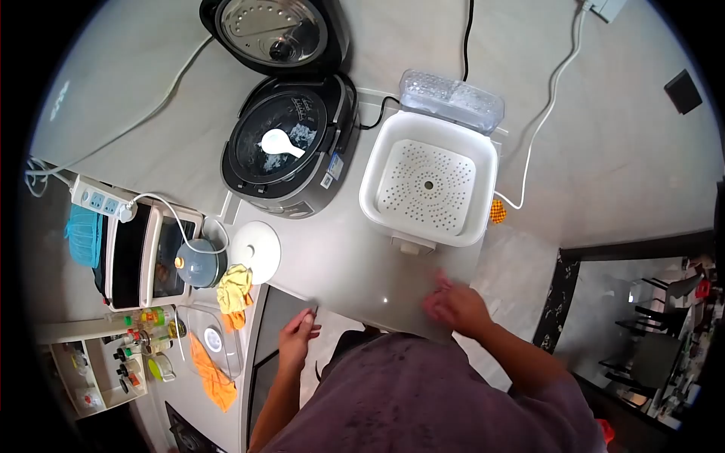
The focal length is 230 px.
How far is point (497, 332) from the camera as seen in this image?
1.307ft

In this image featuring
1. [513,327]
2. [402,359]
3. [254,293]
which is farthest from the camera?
[513,327]

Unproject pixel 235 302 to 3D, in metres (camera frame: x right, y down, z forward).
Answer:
(-0.381, 0.181, 0.531)

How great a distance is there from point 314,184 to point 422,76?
11.98 inches

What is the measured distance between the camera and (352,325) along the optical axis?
50.68 inches

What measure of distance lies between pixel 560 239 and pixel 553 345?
756 mm

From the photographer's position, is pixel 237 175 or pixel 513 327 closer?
pixel 237 175

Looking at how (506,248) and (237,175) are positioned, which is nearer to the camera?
(237,175)

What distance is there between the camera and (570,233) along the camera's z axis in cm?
116.6

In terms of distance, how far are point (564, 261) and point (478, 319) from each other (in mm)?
1387

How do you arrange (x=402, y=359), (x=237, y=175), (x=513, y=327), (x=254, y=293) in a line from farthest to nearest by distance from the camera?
(x=513, y=327), (x=254, y=293), (x=237, y=175), (x=402, y=359)

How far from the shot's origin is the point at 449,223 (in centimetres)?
47.4

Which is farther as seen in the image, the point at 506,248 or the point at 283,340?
the point at 506,248

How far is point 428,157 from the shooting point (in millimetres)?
492

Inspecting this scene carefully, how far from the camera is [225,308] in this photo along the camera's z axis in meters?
0.516

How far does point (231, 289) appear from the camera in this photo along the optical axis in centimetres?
53.5

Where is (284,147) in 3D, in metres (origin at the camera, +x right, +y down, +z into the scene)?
(-0.224, -0.220, 0.512)

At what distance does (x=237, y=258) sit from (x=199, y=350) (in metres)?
0.401

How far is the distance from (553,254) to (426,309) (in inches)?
52.29

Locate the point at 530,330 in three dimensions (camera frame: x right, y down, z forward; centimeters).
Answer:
(102.5, 62.4, 119.7)

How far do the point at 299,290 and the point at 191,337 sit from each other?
0.482 metres

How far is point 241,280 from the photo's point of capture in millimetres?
548

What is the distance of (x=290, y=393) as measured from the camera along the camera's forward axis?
38.6 cm
